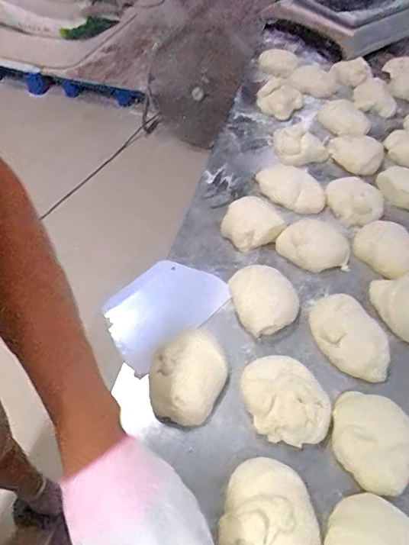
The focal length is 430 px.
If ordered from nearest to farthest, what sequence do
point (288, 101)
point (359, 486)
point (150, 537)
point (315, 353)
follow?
point (150, 537) → point (359, 486) → point (315, 353) → point (288, 101)

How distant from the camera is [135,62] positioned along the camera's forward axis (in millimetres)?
2599

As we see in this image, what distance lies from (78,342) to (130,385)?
7.50 inches

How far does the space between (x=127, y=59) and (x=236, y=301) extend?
8.026 feet

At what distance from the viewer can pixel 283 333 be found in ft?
2.017

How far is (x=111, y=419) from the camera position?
39.4 centimetres

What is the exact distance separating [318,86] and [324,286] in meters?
0.712

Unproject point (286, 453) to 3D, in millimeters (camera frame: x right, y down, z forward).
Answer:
(97, 213, 509)

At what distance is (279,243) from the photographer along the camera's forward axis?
2.338ft

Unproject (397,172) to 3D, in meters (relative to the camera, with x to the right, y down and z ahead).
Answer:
(0.360, -0.188, 0.806)

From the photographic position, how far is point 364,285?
67.3 centimetres

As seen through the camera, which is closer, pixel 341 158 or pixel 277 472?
pixel 277 472

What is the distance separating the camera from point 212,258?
2.312ft

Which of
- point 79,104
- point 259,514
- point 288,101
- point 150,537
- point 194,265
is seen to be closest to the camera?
point 150,537

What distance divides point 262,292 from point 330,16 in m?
0.948

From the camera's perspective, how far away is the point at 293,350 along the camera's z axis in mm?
594

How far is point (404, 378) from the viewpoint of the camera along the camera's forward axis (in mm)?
577

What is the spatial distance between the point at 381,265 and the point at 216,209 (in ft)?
0.995

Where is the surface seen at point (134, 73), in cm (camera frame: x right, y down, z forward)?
(-41.7, -118.7, 257.4)

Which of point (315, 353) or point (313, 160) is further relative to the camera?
point (313, 160)

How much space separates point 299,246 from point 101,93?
2.346 metres

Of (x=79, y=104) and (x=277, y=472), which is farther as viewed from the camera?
(x=79, y=104)

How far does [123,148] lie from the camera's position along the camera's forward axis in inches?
99.73
